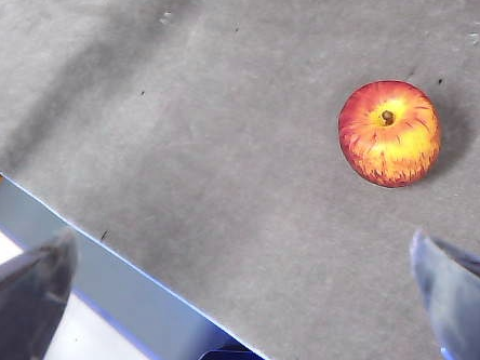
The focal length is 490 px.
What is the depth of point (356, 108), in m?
0.344
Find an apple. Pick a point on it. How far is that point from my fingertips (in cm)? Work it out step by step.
Where the fingertips would meet: at (248, 244), depth ≈ 13.4 cm
Apple: at (389, 133), depth ≈ 32.6 cm
Forward = object depth − fingertip depth = 32.6 − 13.4 = 19.2 cm
Right of the fingertips ≈ 9.4 cm
Down from the fingertips ≈ -3.8 cm
Total distance = √(forward² + right² + down²) = √(19.2² + 9.4² + (-3.8)²) = 21.7 cm
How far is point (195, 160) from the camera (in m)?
0.459
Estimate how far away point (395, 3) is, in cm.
44.9
